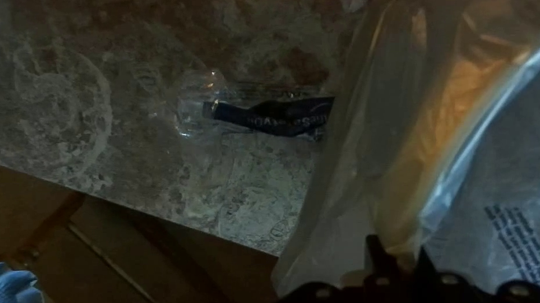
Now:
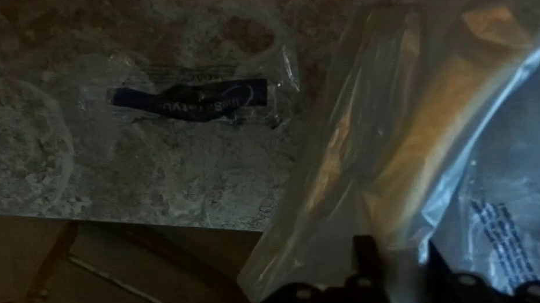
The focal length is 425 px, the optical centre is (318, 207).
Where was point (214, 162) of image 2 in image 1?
[239, 175]
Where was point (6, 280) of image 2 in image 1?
[0, 230]
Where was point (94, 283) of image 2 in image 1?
[85, 255]
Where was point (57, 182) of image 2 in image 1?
[86, 156]
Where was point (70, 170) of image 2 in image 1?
[102, 149]
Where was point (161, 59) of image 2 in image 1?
[218, 68]
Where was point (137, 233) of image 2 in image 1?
[140, 218]
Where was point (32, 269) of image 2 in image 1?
[28, 226]
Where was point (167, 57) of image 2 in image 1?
[223, 67]
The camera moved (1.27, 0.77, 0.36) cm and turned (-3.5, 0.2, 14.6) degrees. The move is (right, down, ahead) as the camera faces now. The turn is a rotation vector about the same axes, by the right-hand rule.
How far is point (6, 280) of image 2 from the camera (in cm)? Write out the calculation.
Same point in image 1: (0, 230)
Lens distortion: small
Without the rotation = (0, 230) rotated by (3.5, -0.2, -14.6) degrees = (13, 284)
Shift in x = 13 - 6 = 7 px, too small to triangulate
Depth by eye ~ 100.8 cm
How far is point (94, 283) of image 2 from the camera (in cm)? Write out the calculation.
Same point in image 1: (85, 255)
Lens distortion: small
Without the rotation = (85, 255) rotated by (3.5, -0.2, -14.6) degrees = (101, 286)
Shift in x = 101 - 94 = 7 px, too small to triangulate
Depth by eye ~ 83.4 cm
